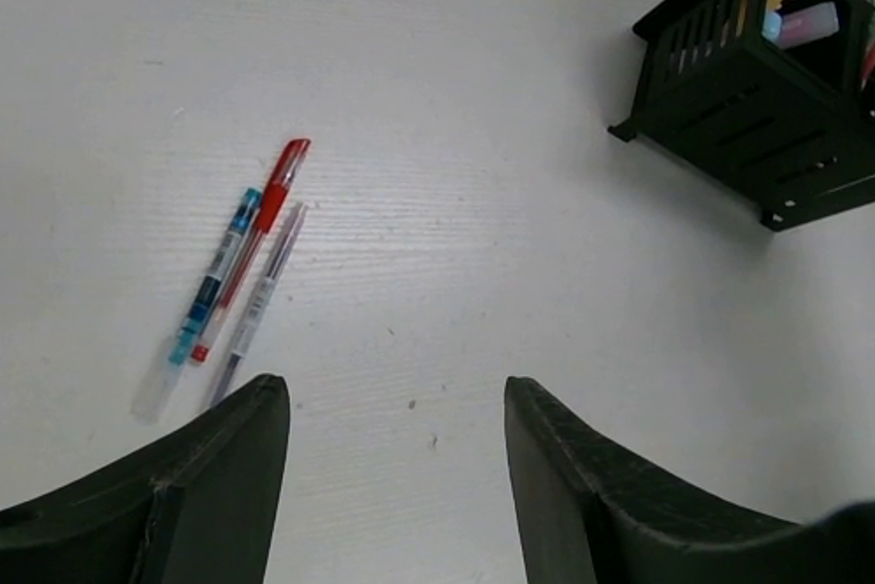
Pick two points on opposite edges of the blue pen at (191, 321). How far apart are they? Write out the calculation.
Real span ≈ 14.2 cm
Edges: (141, 418), (259, 192)
Span in the image = √((259 - 141)² + (418 - 192)²) = 255 px
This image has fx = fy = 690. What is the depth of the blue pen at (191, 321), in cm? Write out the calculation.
Depth = focal length · real span / span in the image = 690 · 14.2 / 255 = 38.4 cm
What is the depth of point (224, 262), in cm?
38.5
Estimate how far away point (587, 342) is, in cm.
48.7
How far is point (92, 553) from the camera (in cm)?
6.2
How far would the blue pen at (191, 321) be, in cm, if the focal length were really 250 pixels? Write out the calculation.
Depth = focal length · real span / span in the image = 250 · 14.2 / 255 = 13.9 cm
